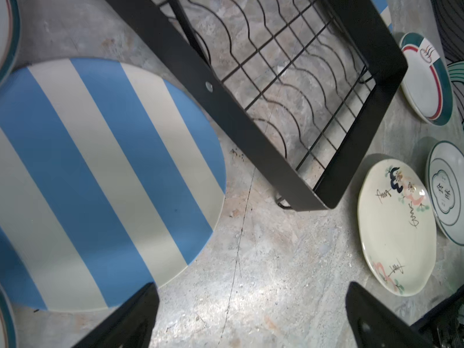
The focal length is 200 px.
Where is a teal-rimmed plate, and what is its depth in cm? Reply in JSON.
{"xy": [427, 83], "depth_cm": 45.2}
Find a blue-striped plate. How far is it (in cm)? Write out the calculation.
Location: (102, 180)
Endpoints: (101, 59), (101, 308)
Span in the image = 308 − 59 = 249 px
Physical span ≈ 20.0 cm
Distance = focal length × physical span / span in the image = 200 × 20.0 / 249 = 16.1 cm
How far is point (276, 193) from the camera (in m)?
0.247
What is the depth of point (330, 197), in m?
0.203
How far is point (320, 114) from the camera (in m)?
0.296
